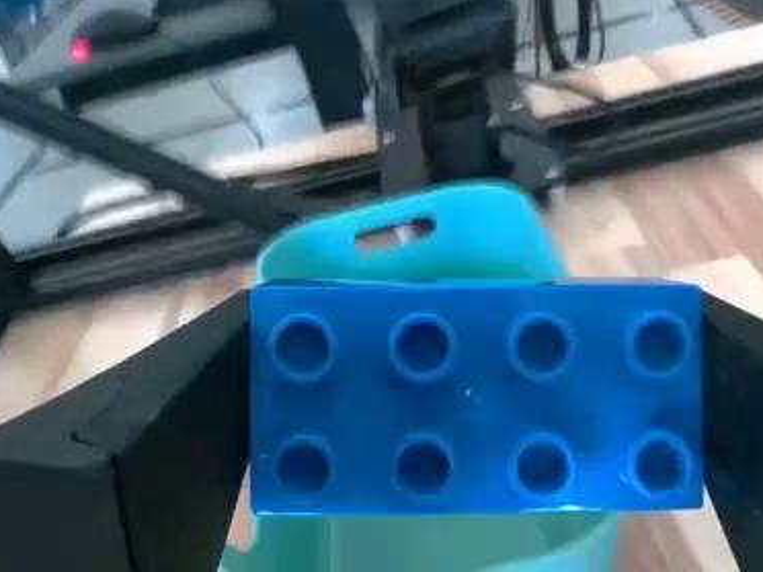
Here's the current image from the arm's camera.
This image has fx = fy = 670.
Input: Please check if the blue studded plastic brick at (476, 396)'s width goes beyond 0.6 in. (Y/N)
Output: Y
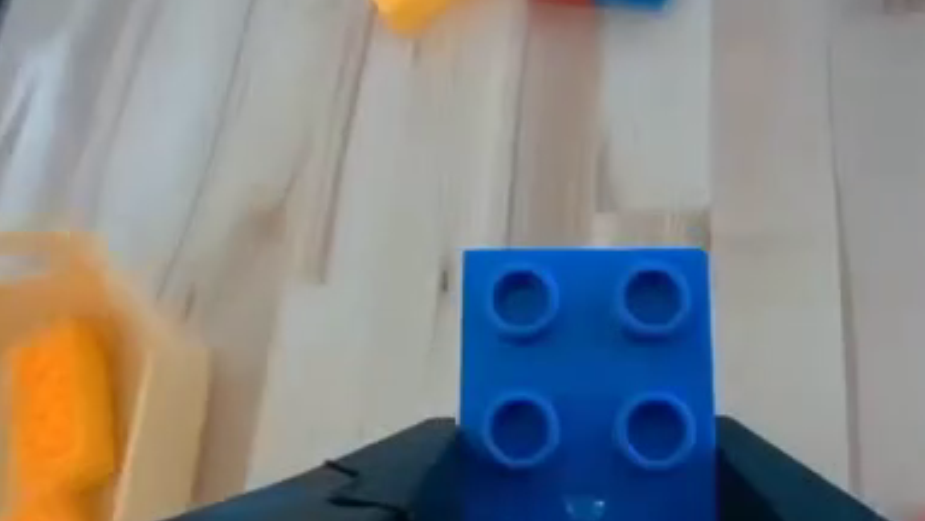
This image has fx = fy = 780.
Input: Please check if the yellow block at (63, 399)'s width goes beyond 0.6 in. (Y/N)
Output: Y
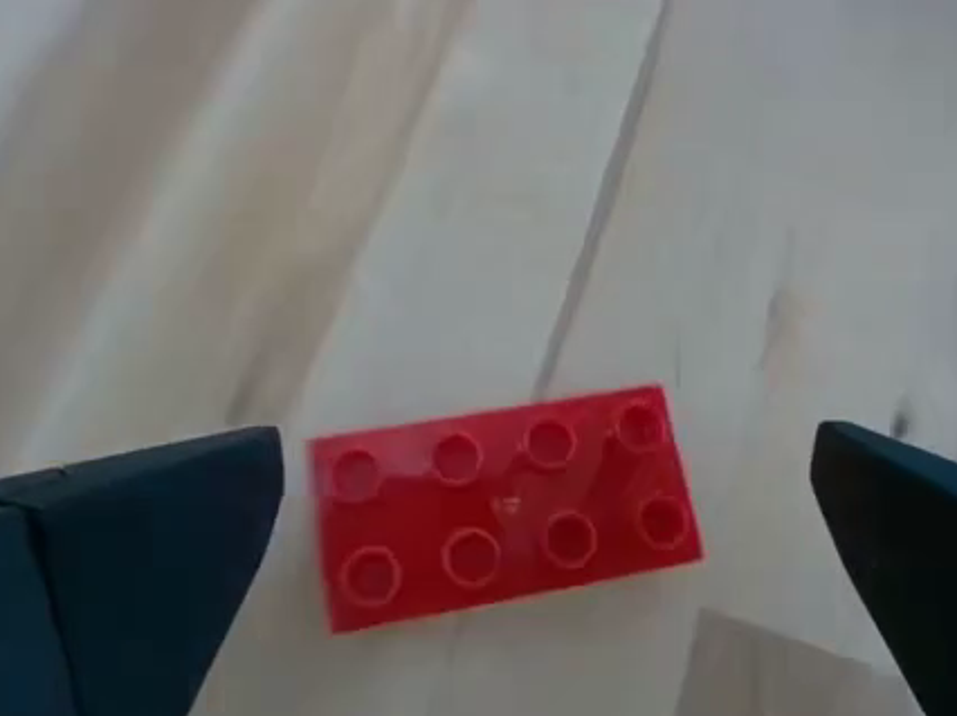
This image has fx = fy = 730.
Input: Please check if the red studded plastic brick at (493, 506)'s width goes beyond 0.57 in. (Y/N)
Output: Y
